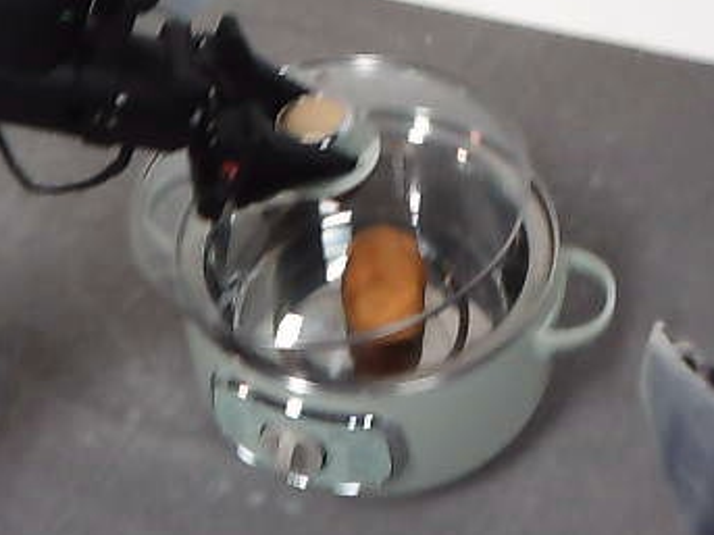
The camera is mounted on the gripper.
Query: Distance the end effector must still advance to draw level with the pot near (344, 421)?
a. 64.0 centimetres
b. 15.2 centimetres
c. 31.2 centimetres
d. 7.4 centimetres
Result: c
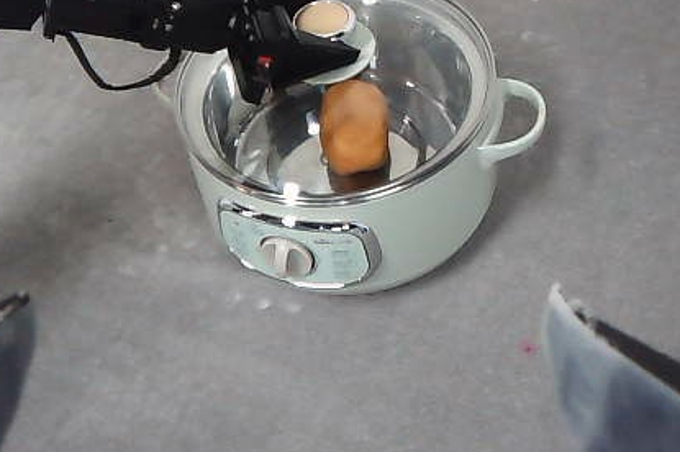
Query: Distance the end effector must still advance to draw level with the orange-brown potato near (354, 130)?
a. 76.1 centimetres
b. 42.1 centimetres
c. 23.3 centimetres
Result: b
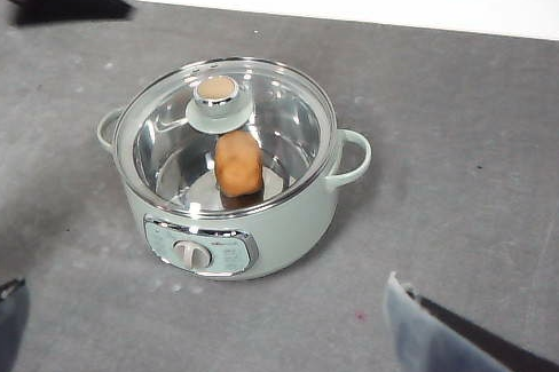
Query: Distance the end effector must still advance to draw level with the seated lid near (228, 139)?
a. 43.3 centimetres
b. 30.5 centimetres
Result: a
